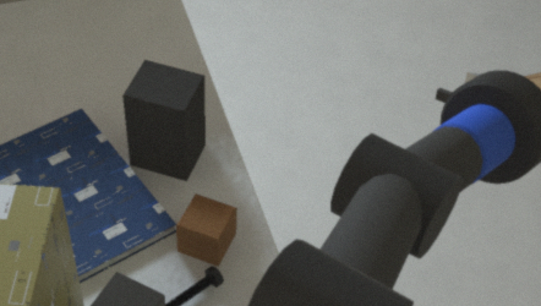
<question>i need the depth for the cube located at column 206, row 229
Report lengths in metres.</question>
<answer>0.827 m</answer>
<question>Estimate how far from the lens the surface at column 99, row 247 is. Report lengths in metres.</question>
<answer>0.844 m</answer>
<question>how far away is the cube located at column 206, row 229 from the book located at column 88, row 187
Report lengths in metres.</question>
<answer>0.138 m</answer>
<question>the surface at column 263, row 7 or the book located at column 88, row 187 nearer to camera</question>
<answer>the book located at column 88, row 187</answer>
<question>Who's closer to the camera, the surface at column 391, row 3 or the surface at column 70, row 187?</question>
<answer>the surface at column 70, row 187</answer>
